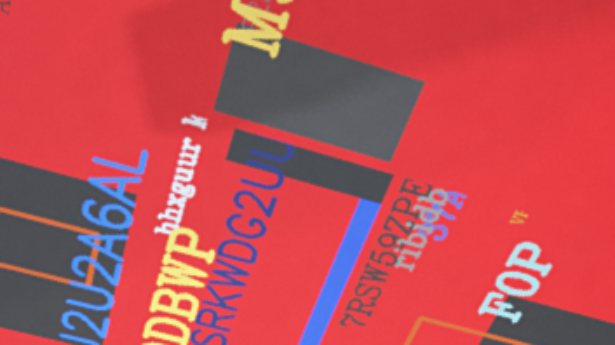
Input: What depth does the camera see the book seen at (377, 168) at, in centimeters? Round it. Write numbers in words.
Output: Thirteen centimetres.
Input: sideways offset point (556, 326) vs gripper
(Unit: centimeters) Round it. Write numbers in words.
Output: Three centimetres to the right.
Input: How much left-right adjustment before the fingers are lined up with point (553, 28), in centimeters? Round it. Write numbers in words.
Output: Two centimetres to the right.
Input: Along the line the hand is pointing, how far ahead of the fingertips does point (553, 28) lie, in centimeters? Round it. Write numbers in words.
Output: Three centimetres.
Input: Project the fingertip-to-point (556, 326) vector onto the approach axis: how long is it, in centimeters? Round it. Write numbers in words.
Output: Three centimetres.
